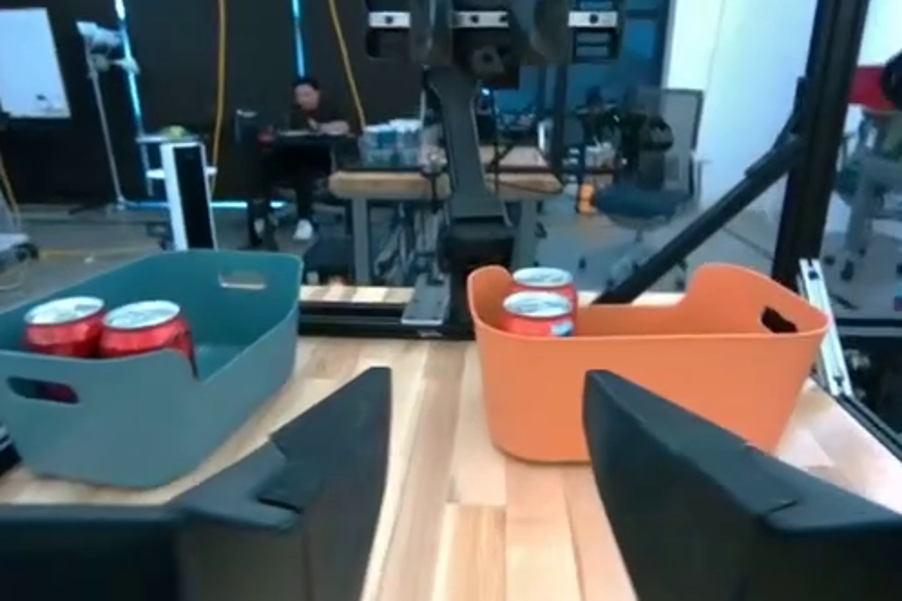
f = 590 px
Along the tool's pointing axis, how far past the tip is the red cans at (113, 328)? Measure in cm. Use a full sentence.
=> In the pointing direction, the distance still to close between the jaws and the red cans at (113, 328) is 32.3 cm.
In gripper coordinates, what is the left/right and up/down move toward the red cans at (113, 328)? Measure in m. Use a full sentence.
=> The sideways and vertical offset from the gripper's axis to the red cans at (113, 328) is 0.264 m left and 0.125 m down.
